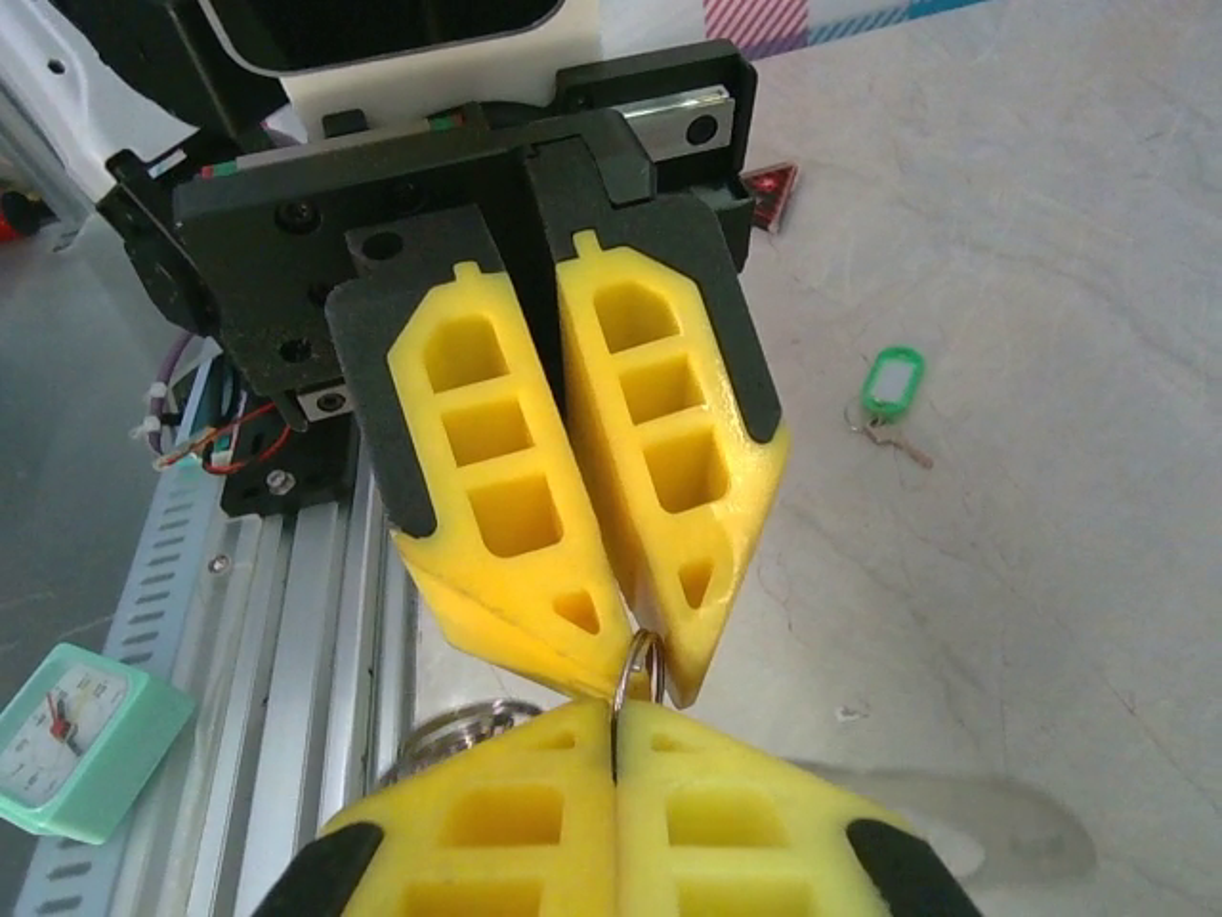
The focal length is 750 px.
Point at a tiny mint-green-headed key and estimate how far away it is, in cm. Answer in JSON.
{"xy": [898, 371], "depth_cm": 35.7}
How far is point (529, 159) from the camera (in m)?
0.11
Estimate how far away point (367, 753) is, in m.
0.30
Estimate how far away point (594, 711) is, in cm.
8.6
